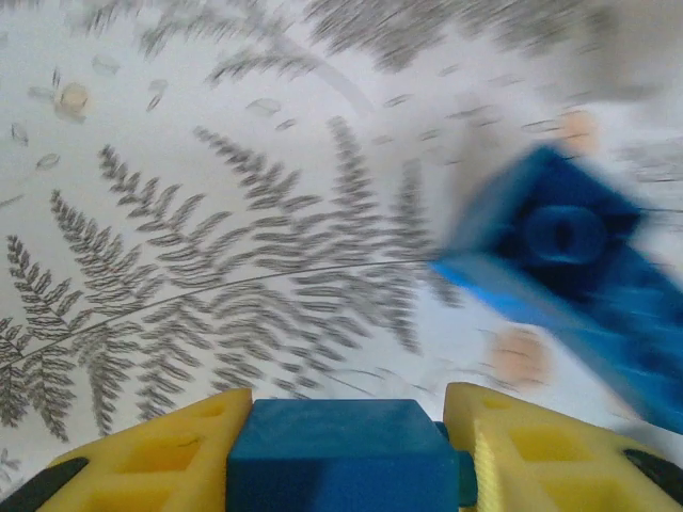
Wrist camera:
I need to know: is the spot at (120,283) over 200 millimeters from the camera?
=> no
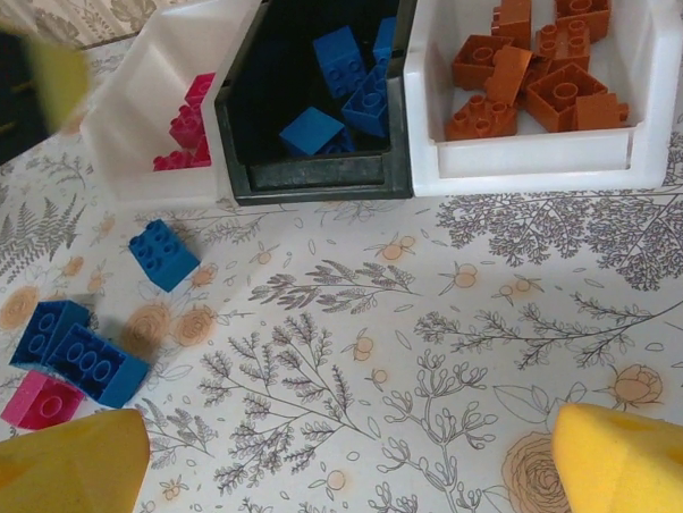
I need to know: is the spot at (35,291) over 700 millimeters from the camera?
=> no
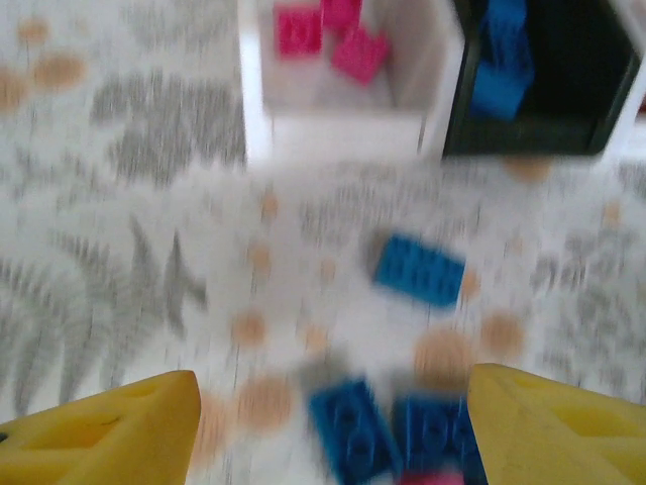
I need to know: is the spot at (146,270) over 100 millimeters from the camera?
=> yes
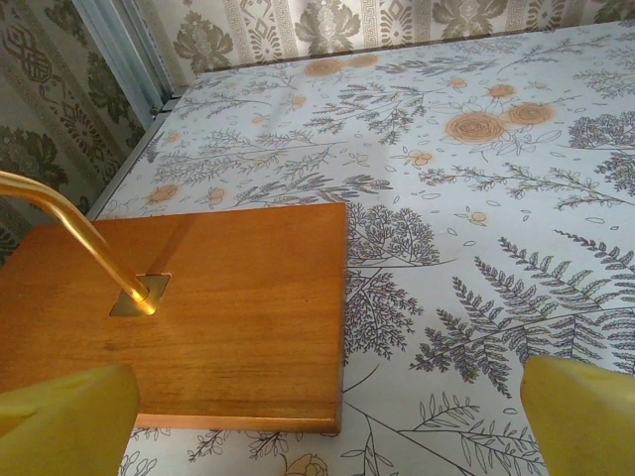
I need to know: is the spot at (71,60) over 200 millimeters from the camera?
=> yes
